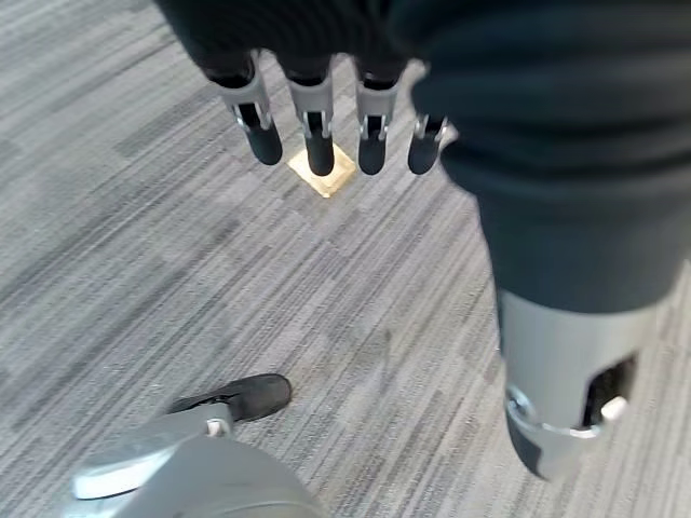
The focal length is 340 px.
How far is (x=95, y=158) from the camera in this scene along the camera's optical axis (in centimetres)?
57.3

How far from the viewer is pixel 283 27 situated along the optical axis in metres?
0.070

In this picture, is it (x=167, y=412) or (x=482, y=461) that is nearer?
(x=167, y=412)

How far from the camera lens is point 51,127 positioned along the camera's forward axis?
0.566 m

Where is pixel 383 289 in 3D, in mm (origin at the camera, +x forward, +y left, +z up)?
(652, -60, -22)

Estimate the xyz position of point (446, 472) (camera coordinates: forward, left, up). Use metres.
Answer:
(0.614, -0.169, -0.351)

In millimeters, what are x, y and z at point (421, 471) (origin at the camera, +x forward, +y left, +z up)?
(603, -122, -343)

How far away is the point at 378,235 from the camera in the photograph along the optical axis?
2.206 ft

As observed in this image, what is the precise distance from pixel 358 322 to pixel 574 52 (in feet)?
1.932

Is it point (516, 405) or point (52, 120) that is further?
point (52, 120)

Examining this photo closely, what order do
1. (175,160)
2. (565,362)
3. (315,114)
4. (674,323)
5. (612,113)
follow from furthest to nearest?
(674,323), (175,160), (315,114), (565,362), (612,113)

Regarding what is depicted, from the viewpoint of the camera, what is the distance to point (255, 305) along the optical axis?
0.582 meters

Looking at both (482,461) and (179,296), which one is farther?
(482,461)

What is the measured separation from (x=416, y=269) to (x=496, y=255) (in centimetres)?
61.5

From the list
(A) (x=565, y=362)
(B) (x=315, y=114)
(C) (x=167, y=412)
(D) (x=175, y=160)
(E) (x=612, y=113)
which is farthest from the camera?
(D) (x=175, y=160)

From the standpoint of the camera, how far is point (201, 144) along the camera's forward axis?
2.036 feet

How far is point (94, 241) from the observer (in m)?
0.544

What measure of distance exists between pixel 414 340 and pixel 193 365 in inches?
15.26

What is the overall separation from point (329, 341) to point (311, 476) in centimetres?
21.8

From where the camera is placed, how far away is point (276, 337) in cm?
58.1

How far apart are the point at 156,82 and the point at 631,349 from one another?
79.5 centimetres

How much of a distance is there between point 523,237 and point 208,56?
0.288 feet

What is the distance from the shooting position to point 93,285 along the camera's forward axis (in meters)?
0.531
